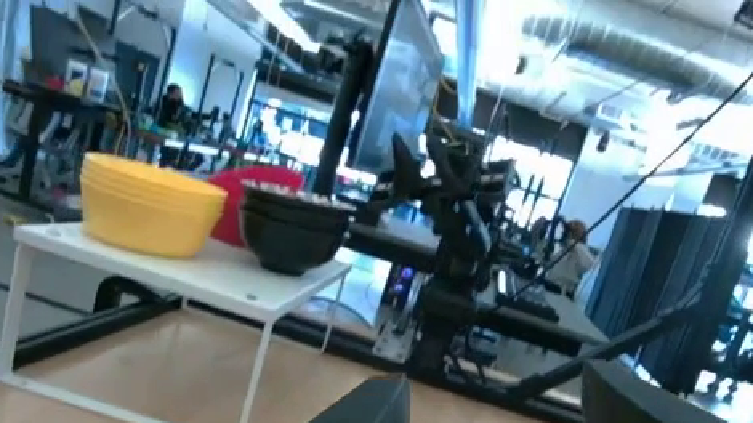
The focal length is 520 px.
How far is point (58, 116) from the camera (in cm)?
387.2
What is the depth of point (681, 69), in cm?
410.9
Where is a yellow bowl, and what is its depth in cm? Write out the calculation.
Location: (153, 229)
Opposite edges: (144, 254), (151, 206)
Span in the image = √((151 - 144)² + (254 - 206)²) = 49 px
Actual span ≈ 4.1 cm
Distance = focal length × actual span / span in the image = 520 × 4.1 / 49 = 43.5 cm
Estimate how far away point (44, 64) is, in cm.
385.2
